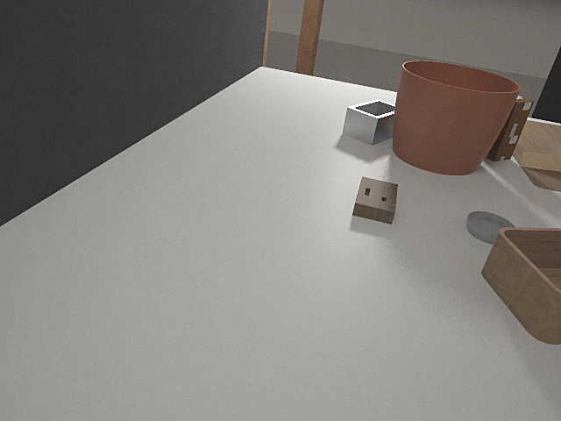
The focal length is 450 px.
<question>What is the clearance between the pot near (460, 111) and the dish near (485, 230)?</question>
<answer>140 millimeters</answer>
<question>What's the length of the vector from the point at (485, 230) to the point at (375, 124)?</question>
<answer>297 millimeters</answer>
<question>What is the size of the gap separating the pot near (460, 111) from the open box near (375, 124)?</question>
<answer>9 millimeters</answer>
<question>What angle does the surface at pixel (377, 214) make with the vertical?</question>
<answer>0 degrees</answer>
